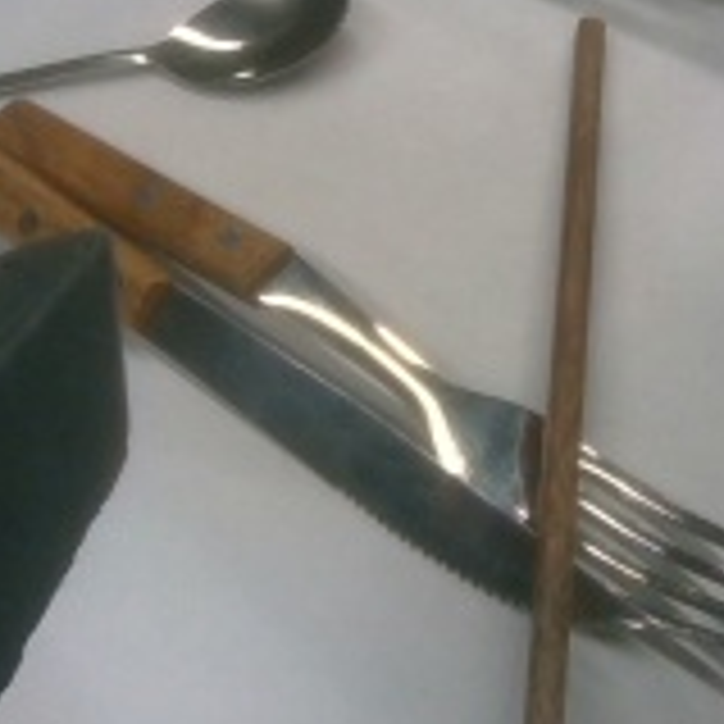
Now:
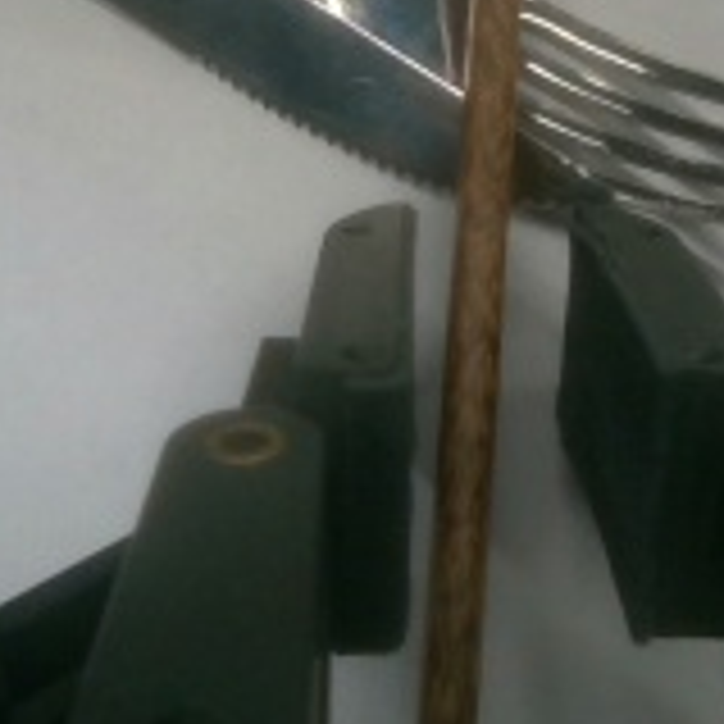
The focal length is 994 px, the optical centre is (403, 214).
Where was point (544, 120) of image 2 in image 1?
[597, 553]
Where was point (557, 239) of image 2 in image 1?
[611, 652]
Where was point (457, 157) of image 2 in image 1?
[532, 587]
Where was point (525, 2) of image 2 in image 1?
[586, 456]
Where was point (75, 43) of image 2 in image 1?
[251, 471]
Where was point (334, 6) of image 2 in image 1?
[444, 460]
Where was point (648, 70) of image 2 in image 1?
[678, 517]
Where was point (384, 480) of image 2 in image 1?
out of view
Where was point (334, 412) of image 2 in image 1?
out of view
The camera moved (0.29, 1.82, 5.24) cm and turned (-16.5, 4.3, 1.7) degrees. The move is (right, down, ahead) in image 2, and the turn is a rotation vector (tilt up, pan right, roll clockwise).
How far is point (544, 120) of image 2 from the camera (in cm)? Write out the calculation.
Same point in image 1: (597, 553)
Lens distortion: small
With the camera's turn undone = (597, 553) rotated by (16.5, -4.3, -1.7) degrees = (517, 248)
Parallax in y = 248 − 120 = 128 px
Pixels from centre = 248 − 214 = 34 px
Depth = (focal length × move down − pixels from centre × move ahead) ÷ parallax = (994 × 1.82 − 34 × 5.24) ÷ 128 = (1809.08 − 178.16) ÷ 128 = 1630.92 ÷ 128 = 12.7 cm
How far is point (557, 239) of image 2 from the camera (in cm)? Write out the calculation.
Same point in image 1: (611, 652)
Lens distortion: small
With the camera's turn undone = (611, 652) rotated by (16.5, -4.3, -1.7) degrees = (529, 333)
Parallax in y = 333 − 239 = 94 px
Pixels from centre = 333 − 214 = 119 px
Depth = (focal length × move down − pixels from centre × move ahead) ÷ parallax = (994 × 1.82 − 119 × 5.24) ÷ 94 = (1809.08 − 623.56) ÷ 94 = 1185.52 ÷ 94 = 12.6 cm
